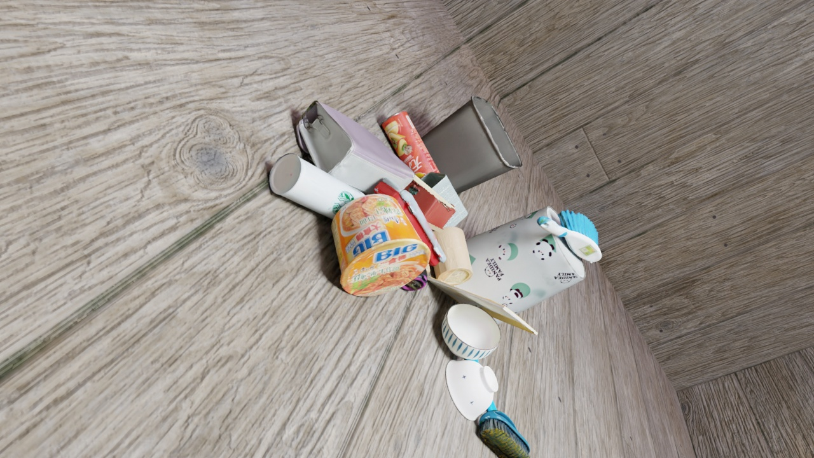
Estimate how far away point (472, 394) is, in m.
1.071
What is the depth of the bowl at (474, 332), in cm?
114.1
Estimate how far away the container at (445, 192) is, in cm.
130.7
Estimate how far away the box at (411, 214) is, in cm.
108.1
